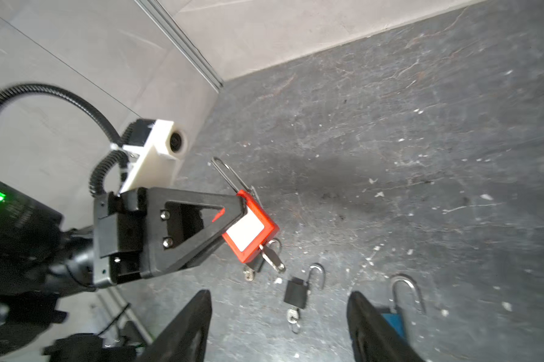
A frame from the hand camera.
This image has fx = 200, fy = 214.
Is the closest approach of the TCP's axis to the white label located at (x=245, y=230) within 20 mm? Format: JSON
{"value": false}

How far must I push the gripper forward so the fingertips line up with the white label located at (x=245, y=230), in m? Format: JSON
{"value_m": 0.074}

